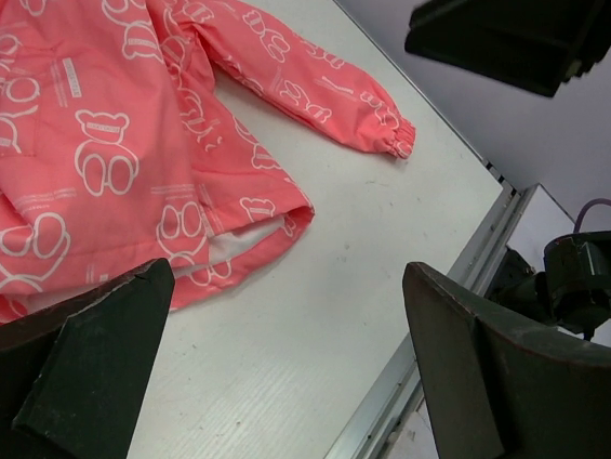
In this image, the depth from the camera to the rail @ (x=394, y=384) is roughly 40.3cm.
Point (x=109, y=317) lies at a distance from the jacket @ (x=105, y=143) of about 19.6cm.
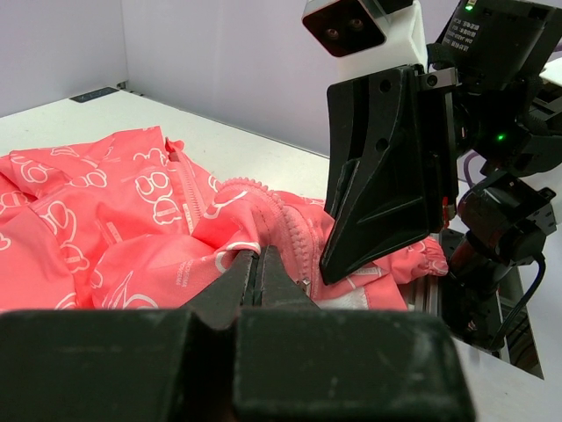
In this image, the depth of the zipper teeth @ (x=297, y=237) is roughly 16.7cm.
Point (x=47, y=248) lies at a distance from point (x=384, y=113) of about 29.6cm.
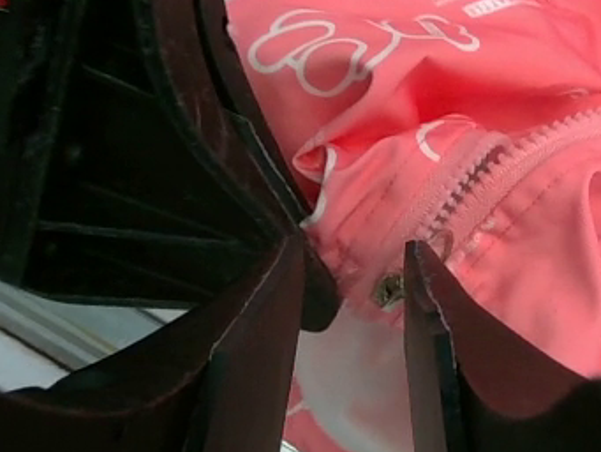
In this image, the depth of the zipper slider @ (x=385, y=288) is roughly 18.6cm.
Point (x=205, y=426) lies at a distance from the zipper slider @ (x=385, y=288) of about 11.9cm.
